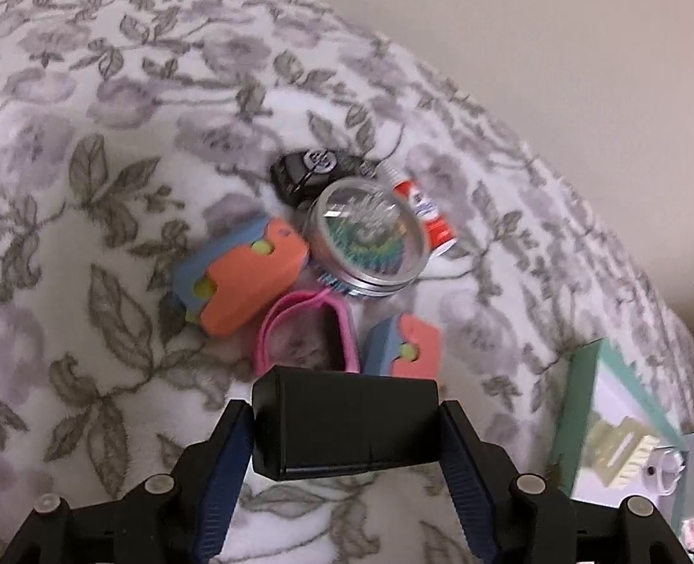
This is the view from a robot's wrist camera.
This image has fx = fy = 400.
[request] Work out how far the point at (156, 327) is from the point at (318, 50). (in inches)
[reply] 11.8
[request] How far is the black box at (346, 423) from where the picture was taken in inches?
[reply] 3.9
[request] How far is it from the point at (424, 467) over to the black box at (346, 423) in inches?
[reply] 4.8
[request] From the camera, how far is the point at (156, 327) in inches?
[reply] 6.7
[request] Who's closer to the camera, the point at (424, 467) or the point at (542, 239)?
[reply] point at (424, 467)
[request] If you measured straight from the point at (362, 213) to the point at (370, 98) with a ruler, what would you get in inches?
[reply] 6.4
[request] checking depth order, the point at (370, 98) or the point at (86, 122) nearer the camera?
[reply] point at (86, 122)
